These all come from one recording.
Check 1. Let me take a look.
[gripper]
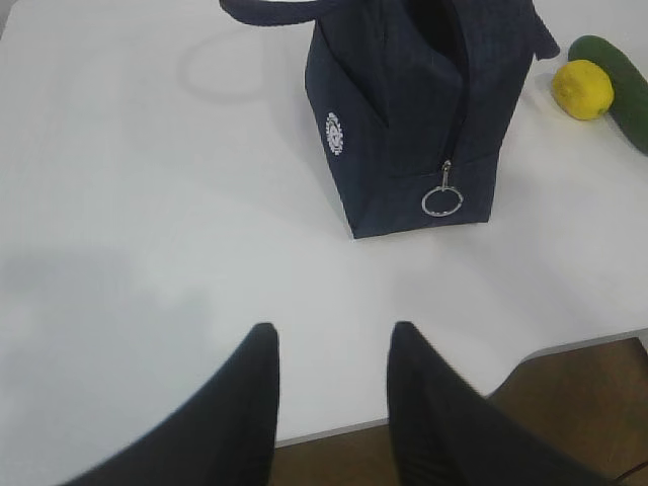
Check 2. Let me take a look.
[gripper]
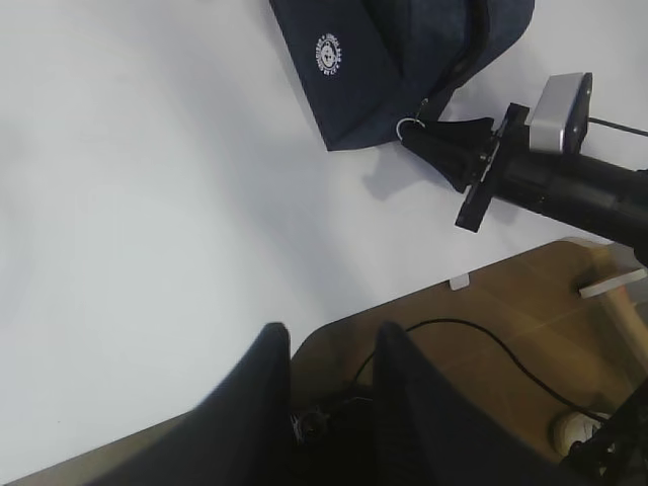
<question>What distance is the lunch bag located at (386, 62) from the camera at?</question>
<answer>about 39.8 cm</answer>
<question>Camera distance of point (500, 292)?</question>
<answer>about 136.2 cm</answer>
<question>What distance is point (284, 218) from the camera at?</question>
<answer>about 48.8 cm</answer>
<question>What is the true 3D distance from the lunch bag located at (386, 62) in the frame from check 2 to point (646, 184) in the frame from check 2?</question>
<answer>about 20.6 cm</answer>
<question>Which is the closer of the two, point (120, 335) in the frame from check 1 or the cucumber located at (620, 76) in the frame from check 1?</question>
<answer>point (120, 335) in the frame from check 1</answer>
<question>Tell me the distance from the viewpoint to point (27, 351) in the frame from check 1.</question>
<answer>about 37.3 cm</answer>
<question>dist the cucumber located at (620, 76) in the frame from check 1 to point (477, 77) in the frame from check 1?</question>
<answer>about 29.5 cm</answer>
